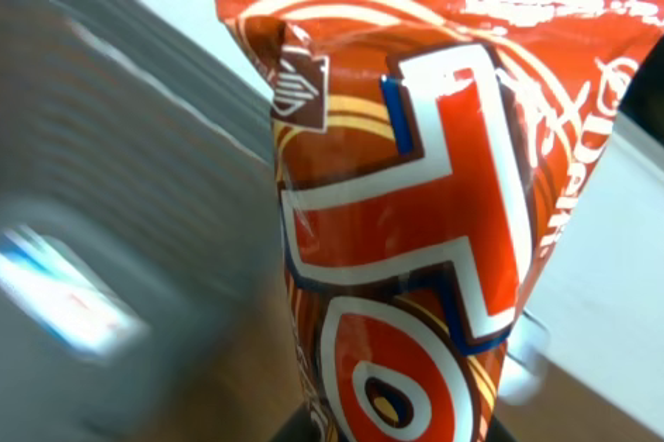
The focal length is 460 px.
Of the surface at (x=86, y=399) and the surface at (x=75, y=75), the surface at (x=86, y=399) is lower.
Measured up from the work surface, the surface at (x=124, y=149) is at 0.117 m.
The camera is 0.468 m above the work surface.
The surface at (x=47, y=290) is 0.000 m above the work surface.
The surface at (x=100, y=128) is 0.123 m above the work surface.
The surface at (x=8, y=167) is 0.021 m above the work surface.
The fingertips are 0.390 m off the work surface.
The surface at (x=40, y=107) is 0.109 m above the work surface.
